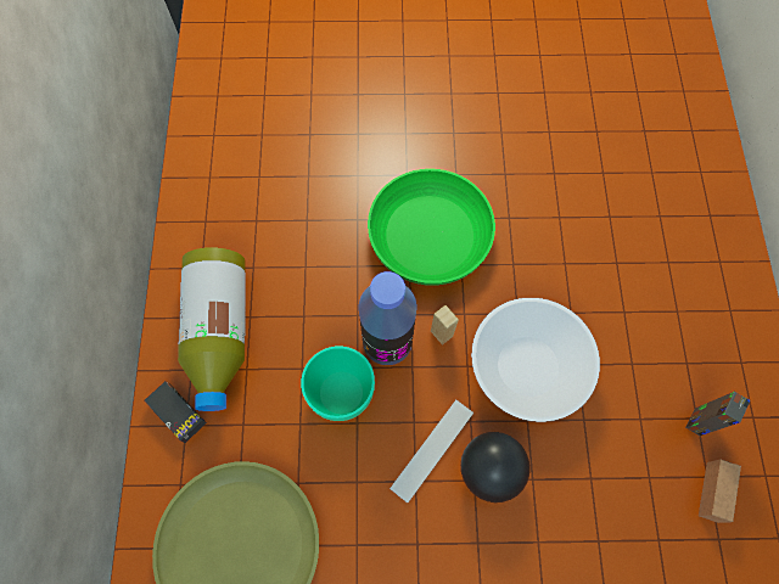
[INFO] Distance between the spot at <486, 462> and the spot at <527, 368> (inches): 5
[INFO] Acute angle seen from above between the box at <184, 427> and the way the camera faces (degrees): 47
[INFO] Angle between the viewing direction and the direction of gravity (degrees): 21
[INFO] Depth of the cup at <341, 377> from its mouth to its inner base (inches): 2
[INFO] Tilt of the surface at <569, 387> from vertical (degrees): 39
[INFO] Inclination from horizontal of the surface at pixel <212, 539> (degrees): 0
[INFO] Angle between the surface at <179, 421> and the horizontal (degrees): 0
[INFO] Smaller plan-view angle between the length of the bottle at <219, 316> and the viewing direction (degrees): 5
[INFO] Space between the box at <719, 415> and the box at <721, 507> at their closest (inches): 1
